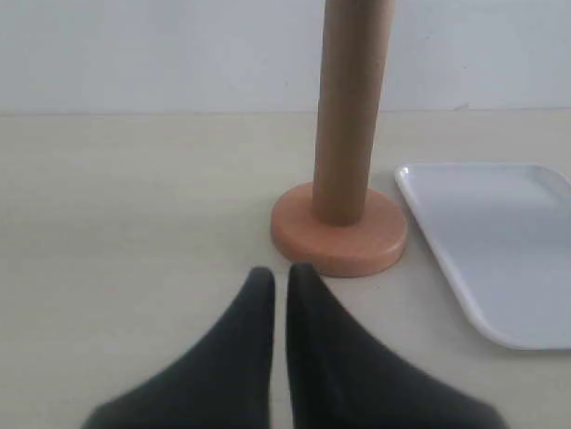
(1) Find the distance between pixel column 424, row 15 and the camera. I need it in millimeters. Roughly is fine. Don't use digits.
Solution: Six hundred thirteen millimetres
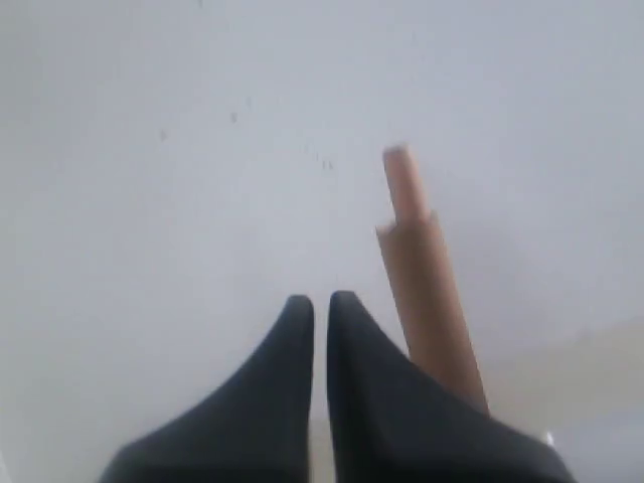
(2) Find the distance between pixel column 278, row 365 and the camera. I need it in millimeters. Roughly is fine. Don't use digits.
Solution: Eighty millimetres
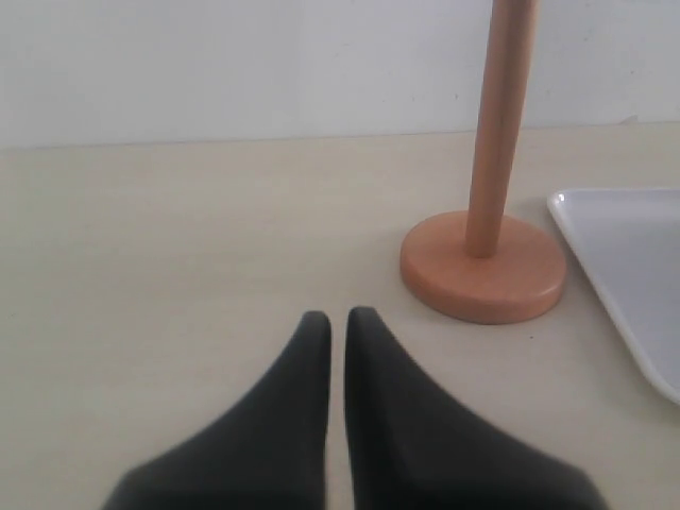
(3) Find the distance between pixel column 264, row 60 and the camera. I need it in millimeters. Roughly is fine. Don't use digits.
Solution: Six hundred nine millimetres
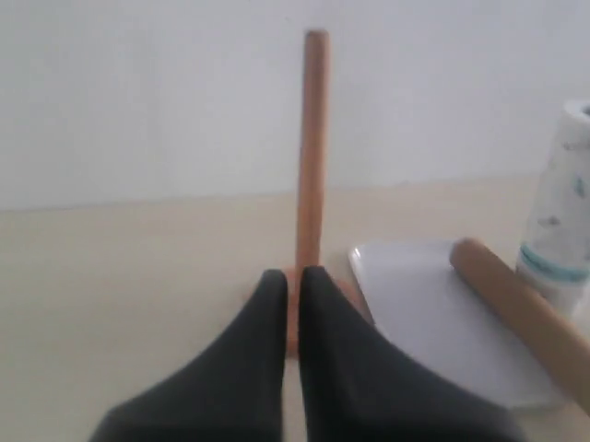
(4) Find the distance between pixel column 210, row 197 and the camera. I need it in millimeters. Roughly is fine. Don't use digits.
Solution: Seven hundred seventy-one millimetres
